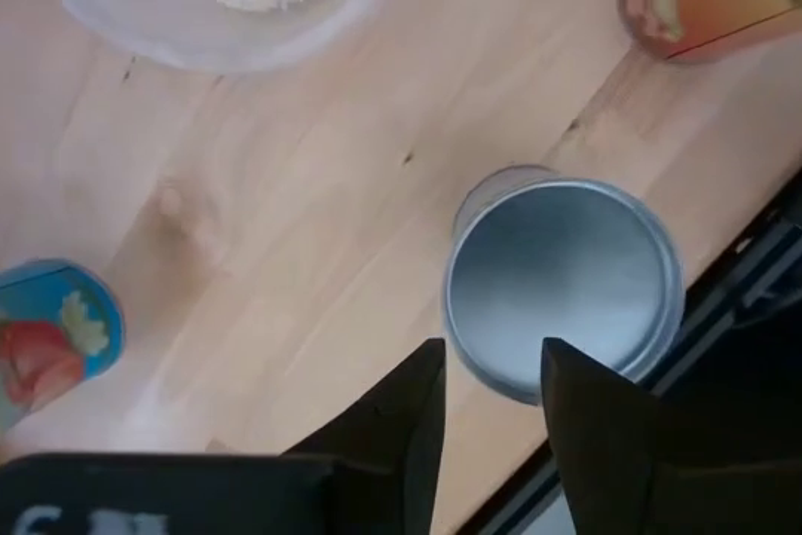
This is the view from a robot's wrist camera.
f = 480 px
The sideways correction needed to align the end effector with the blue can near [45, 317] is 188 mm left.
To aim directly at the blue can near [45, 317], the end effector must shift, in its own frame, down.
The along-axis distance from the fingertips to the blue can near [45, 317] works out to 93 mm.
